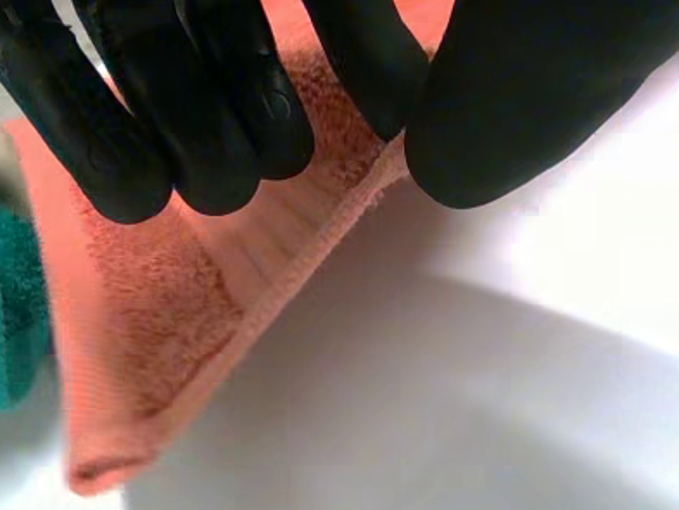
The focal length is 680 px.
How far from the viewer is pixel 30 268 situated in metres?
0.228

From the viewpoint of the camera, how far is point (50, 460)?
208 mm

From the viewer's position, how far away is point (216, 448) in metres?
0.186

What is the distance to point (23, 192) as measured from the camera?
0.834ft
